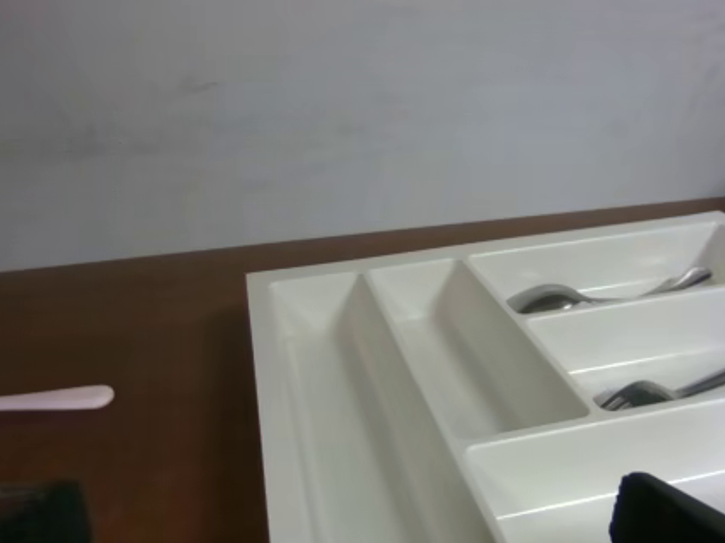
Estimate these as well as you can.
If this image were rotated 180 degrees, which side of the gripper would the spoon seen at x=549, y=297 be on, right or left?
left
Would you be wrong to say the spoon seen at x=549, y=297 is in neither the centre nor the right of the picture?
yes
